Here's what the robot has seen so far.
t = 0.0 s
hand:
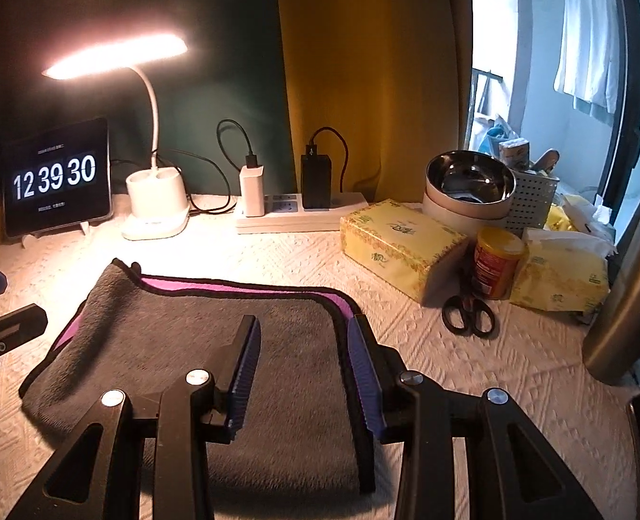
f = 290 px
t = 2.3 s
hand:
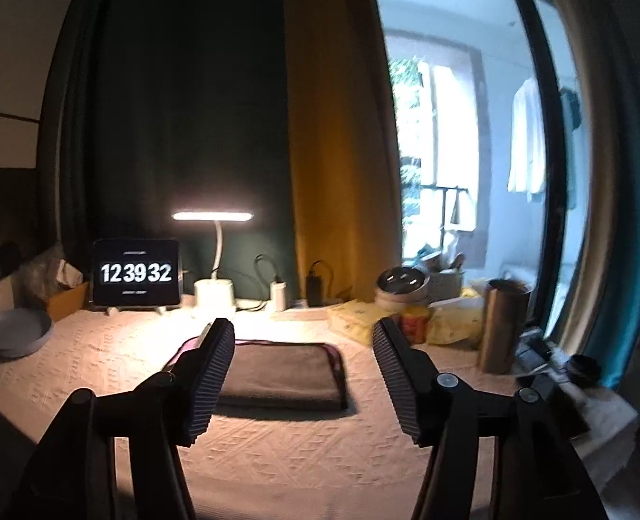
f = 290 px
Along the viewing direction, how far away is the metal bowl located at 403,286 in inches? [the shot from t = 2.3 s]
25.4in
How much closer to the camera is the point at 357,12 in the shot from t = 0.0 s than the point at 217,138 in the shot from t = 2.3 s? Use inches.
14.2in
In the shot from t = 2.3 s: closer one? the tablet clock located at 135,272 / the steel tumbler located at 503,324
the steel tumbler
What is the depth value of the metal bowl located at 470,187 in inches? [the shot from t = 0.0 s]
13.0in
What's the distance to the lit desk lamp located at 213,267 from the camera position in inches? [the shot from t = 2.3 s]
28.6in
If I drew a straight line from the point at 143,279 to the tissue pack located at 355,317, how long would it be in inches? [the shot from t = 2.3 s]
20.4in
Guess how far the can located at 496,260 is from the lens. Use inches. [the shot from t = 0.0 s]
10.4in
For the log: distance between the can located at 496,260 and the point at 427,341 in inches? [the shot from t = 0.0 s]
4.4in
